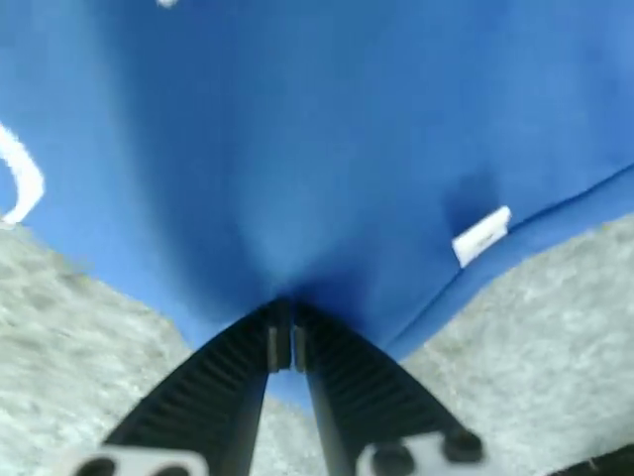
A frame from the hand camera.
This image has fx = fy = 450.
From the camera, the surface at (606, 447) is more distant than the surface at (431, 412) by 123 mm.
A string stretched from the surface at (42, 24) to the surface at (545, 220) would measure 125 mm.
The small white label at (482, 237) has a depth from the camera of 123 mm.
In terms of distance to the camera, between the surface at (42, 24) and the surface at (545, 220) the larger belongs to the surface at (545, 220).
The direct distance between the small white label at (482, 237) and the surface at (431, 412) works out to 55 mm.
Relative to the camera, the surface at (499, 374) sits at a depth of 168 mm.
